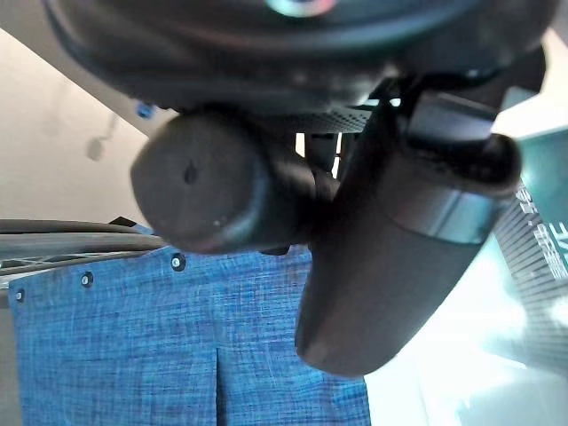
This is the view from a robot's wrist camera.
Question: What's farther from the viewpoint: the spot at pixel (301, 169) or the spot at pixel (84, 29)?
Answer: The spot at pixel (301, 169)

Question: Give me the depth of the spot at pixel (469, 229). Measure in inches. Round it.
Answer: 2 inches

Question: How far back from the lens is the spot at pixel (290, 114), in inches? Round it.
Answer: 3 inches

